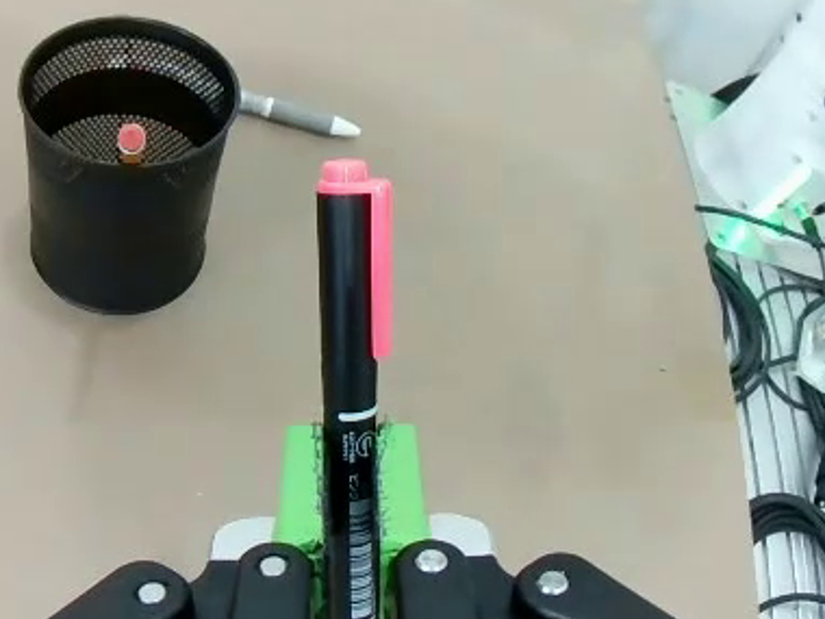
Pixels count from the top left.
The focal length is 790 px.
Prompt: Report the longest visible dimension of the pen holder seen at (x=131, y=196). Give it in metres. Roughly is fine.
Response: I'd put the pen holder seen at (x=131, y=196) at 0.12 metres.

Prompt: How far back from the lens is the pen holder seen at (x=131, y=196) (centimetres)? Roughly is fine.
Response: I'd estimate 27 centimetres.

